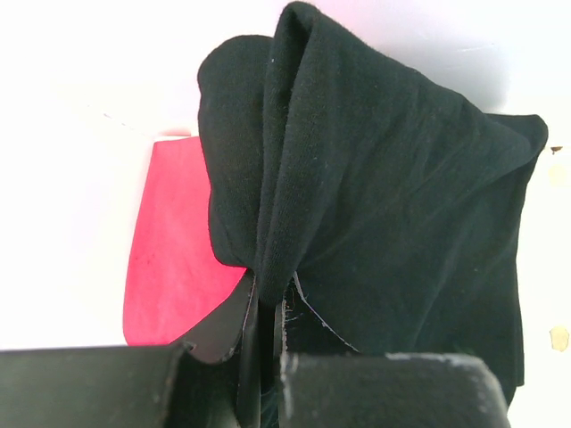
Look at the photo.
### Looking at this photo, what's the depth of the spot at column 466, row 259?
Approximately 0.23 meters

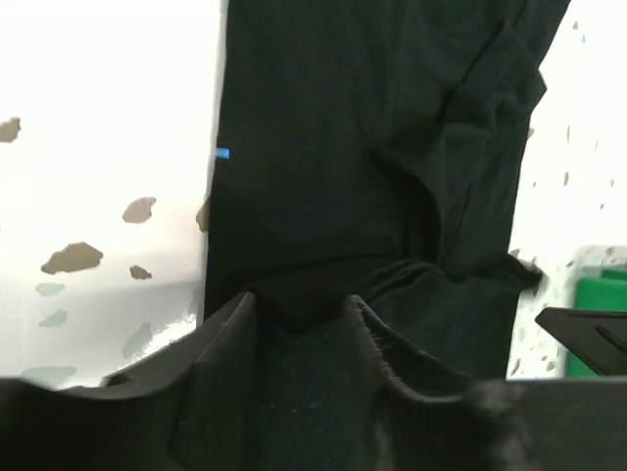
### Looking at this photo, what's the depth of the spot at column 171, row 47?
Approximately 0.15 meters

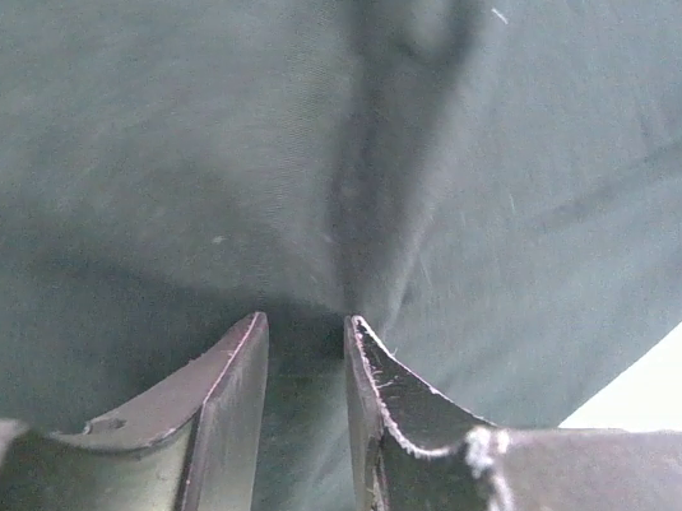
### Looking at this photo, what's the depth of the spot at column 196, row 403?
Approximately 0.08 meters

